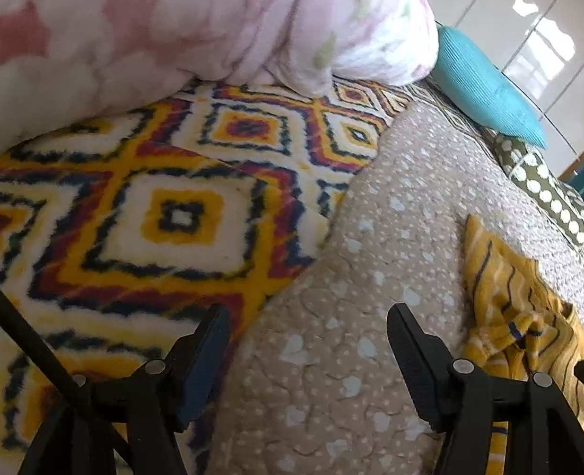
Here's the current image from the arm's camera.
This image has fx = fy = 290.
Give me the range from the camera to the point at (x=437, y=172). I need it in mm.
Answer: I'd say 353 millimetres.
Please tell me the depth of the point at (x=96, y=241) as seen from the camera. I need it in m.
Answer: The depth is 0.144 metres.
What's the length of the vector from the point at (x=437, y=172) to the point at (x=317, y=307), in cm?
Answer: About 29.0 centimetres, straight-line.
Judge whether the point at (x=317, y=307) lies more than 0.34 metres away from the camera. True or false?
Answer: false
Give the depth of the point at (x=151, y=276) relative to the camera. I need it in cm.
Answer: About 14.8 centimetres from the camera.
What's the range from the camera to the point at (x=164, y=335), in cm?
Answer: Estimated at 13.3 centimetres.
